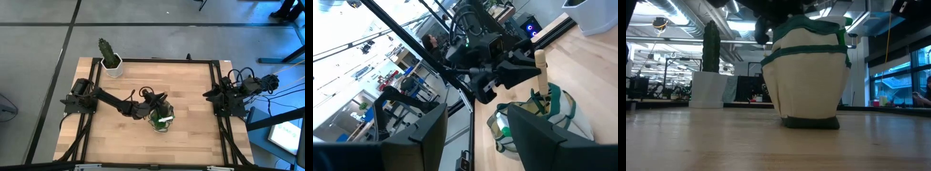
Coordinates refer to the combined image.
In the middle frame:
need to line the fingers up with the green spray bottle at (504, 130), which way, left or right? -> Right
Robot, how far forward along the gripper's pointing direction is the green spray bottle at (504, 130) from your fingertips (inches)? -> 6.1 in
